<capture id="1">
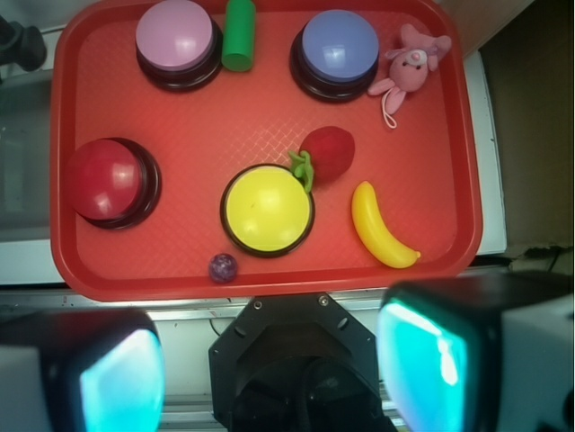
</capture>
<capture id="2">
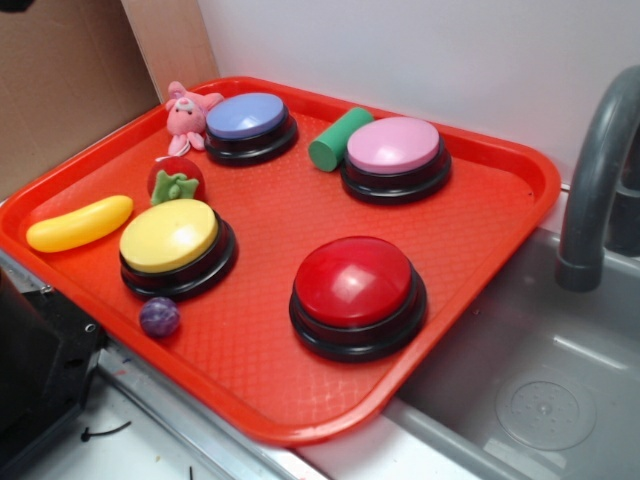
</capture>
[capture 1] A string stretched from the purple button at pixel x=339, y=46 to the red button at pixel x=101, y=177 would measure 23.6 cm.
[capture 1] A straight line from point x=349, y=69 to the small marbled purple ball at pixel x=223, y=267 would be 21.0 cm long.
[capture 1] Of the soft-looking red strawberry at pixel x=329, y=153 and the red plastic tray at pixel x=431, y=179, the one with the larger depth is the red plastic tray.
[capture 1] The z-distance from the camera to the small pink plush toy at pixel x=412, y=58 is 25.9 cm.
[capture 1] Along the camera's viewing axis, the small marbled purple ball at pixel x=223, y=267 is 26.2 cm out.
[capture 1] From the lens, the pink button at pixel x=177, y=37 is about 26.0 cm away.
